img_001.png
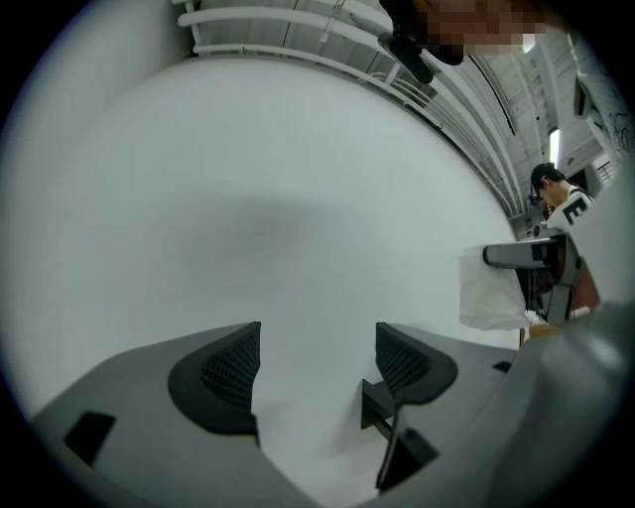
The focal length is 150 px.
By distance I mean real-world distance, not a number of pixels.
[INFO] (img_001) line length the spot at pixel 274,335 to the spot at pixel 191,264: 12.7 cm
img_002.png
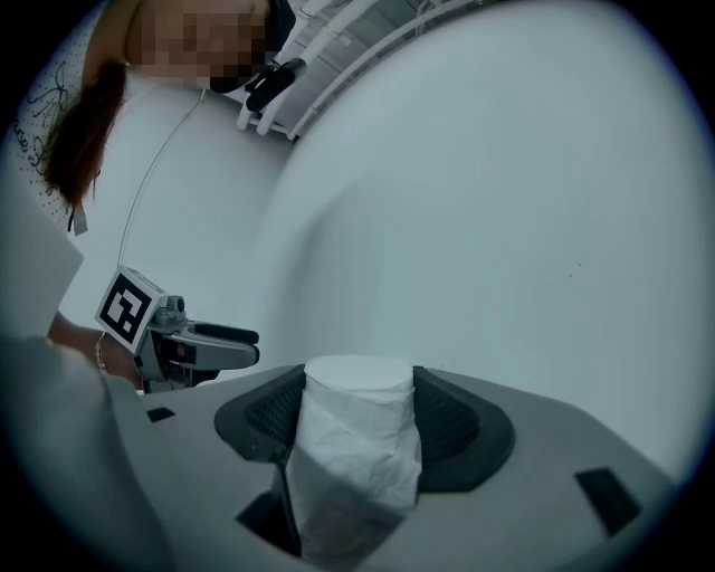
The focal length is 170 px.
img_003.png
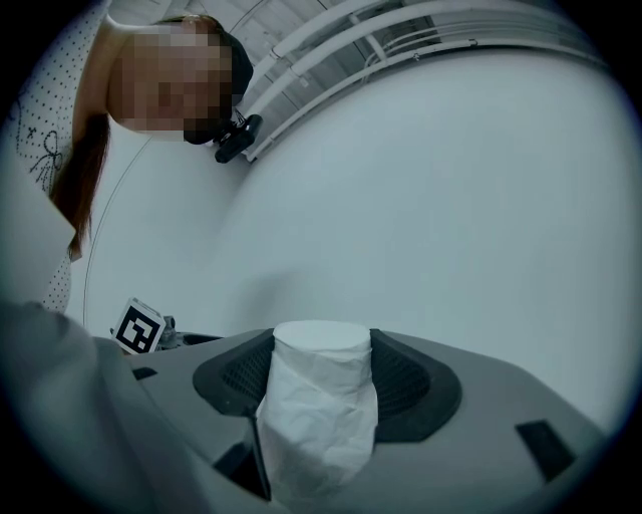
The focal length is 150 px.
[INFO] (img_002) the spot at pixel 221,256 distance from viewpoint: 75.5 cm
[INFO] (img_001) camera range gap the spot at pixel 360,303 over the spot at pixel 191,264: 5.9 cm
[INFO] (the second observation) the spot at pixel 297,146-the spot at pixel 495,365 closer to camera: the spot at pixel 495,365
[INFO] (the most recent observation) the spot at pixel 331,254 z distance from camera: 27.7 cm
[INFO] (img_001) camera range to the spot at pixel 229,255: 16.2 cm
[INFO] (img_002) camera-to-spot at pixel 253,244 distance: 87.1 cm
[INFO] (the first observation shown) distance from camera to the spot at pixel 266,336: 15.2 cm
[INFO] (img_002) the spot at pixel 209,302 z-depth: 70.1 cm
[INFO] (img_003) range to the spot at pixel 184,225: 75.1 cm
